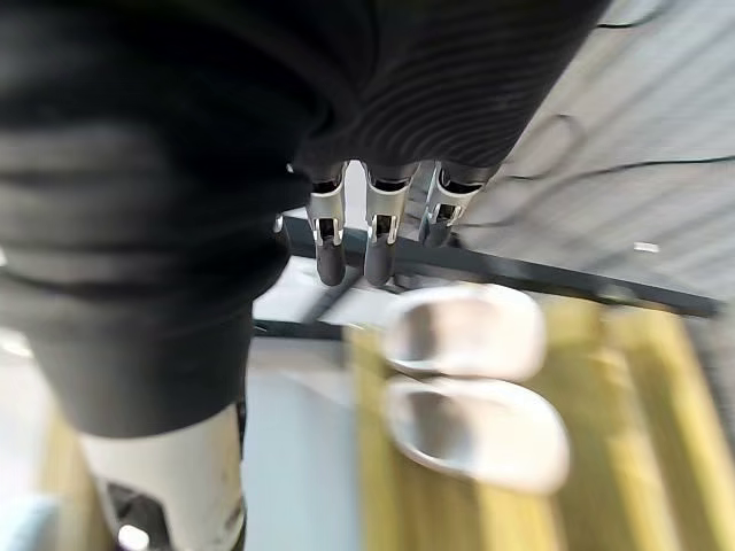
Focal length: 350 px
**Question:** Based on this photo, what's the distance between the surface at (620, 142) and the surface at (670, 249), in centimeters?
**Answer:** Just about 24.1cm.

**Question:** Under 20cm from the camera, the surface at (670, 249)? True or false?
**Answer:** false

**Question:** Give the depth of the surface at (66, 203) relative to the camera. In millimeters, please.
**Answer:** Somewhere near 41mm.

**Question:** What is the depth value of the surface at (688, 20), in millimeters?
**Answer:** It's roughly 579mm from the lens.

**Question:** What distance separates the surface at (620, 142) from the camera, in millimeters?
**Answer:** Somewhere near 682mm.

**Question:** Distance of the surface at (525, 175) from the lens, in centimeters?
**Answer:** Roughly 90.7cm from the viewpoint.

